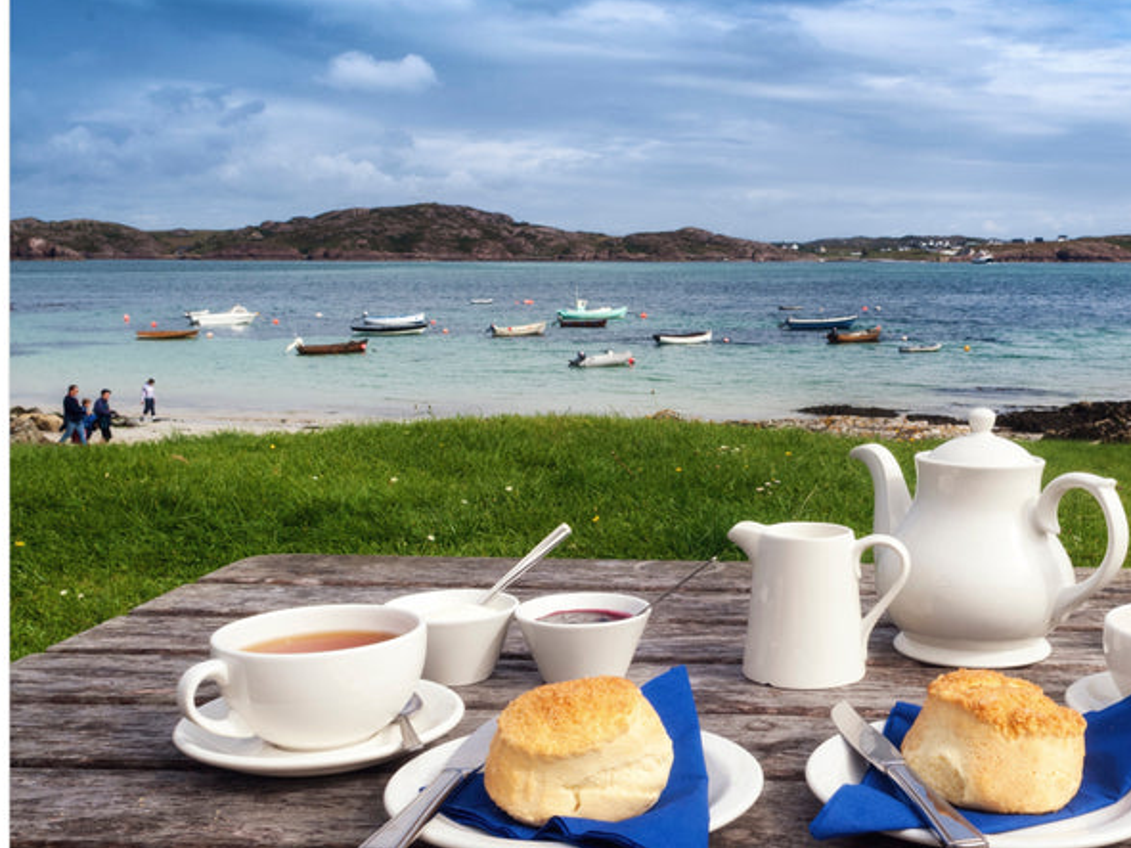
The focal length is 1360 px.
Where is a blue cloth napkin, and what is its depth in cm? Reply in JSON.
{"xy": [1099, 776], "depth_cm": 64.4}
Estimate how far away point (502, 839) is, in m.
0.58
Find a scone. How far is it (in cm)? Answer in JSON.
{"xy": [578, 753], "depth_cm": 59.0}
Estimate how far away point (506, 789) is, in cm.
59.4
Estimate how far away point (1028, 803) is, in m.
0.61
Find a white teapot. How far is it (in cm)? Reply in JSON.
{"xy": [984, 550], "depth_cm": 86.9}
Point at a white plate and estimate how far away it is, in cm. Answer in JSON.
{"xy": [473, 751], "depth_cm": 65.3}
